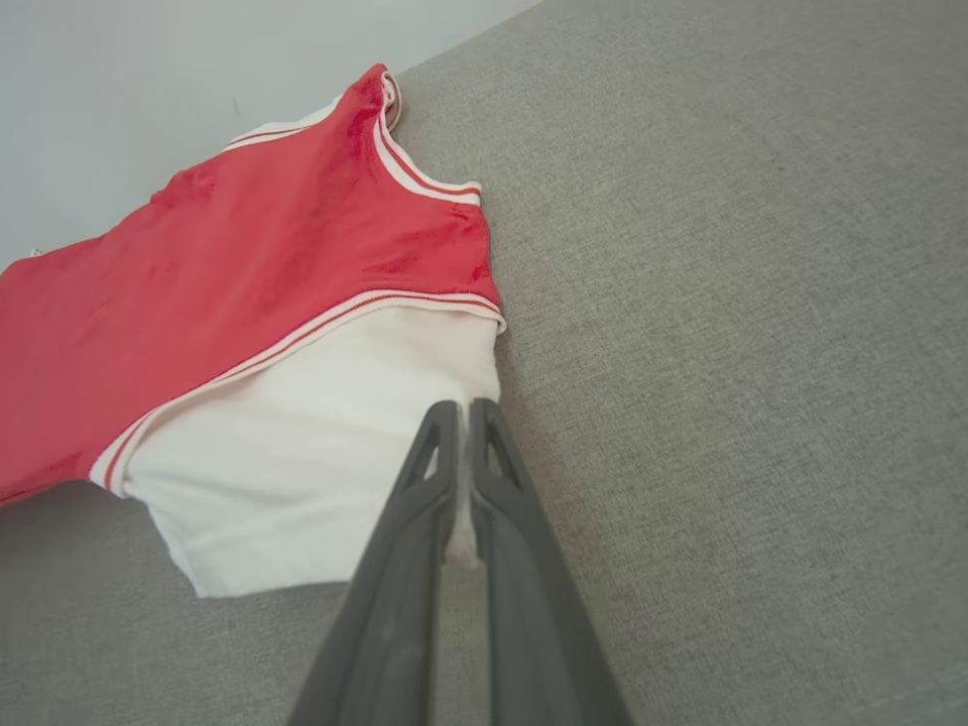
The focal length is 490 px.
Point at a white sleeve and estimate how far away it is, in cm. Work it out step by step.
Pixel: (309, 485)
Edge pixels: (165, 543), (496, 368)
Apparent size = √((496 − 165)² + (543 − 368)²) = 374 px
True size ≈ 12.6 cm
Depth = focal length × true size / apparent size = 490 × 12.6 / 374 = 16.5 cm
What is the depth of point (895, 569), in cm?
13.2
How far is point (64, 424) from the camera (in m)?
0.24
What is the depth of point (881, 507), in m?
0.14
